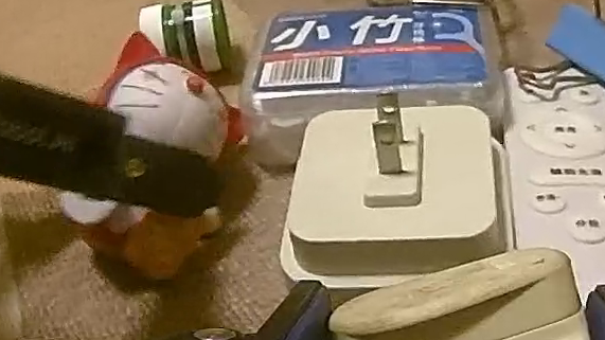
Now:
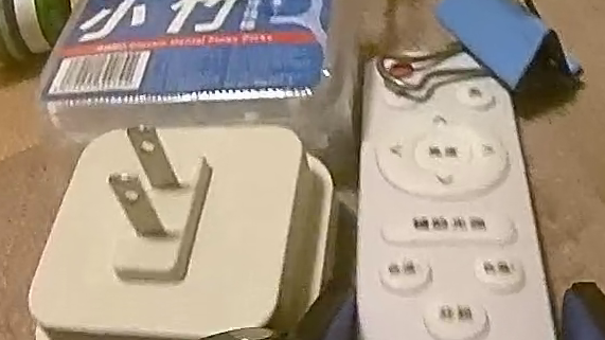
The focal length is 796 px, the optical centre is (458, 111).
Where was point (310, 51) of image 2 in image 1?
[473, 57]
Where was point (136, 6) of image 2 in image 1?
[318, 26]
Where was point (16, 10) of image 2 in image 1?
[195, 32]
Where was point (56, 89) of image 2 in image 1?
[265, 83]
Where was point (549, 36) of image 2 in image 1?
out of view
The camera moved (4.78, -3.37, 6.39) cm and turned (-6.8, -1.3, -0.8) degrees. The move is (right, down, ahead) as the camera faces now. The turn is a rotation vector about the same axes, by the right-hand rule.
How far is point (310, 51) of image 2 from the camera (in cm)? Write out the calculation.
Same point in image 1: (473, 57)
Lens distortion: small
Corrected for the turn = (473, 57) rotated by (6.8, 1.3, 0.8) degrees = (493, -39)
Parallax in x = 493 - 310 = 183 px
Pixels from centre = 493 - 458 = 35 px
Depth = (focal length · move right - pixels from centre · move ahead) / parallax = (796 · 4.78 - 35 · 6.39) / 183 = (3804.88 - 223.65) / 183 = 3581.23 / 183 = 19.6 cm
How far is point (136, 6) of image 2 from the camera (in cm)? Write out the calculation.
Same point in image 1: (318, 26)
Lens distortion: too large to triangulate
Depth ≈ 20.8 cm
